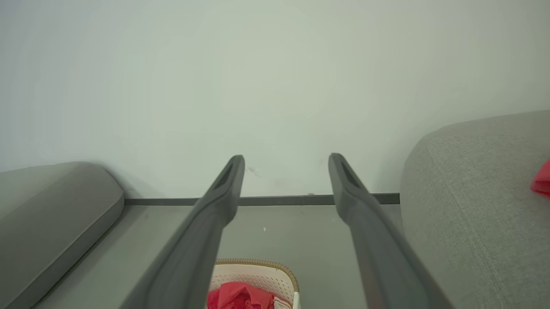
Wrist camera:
z offset the point at 97,146 from the point at 418,30 (centimetres) ... 49.1
range to the point at 266,34 (centimetres) ... 48.3
camera range to the point at 245,41 (centimetres) ... 50.3
the point at 440,17 range from camera (centimetres) ... 37.6
depth of the point at 476,186 (centimetres) ... 25.4
distance the point at 266,34 to the point at 440,17 (centimetres) ... 34.2
3D dist the point at 476,186 to the point at 371,44 (centimetres) ... 32.6
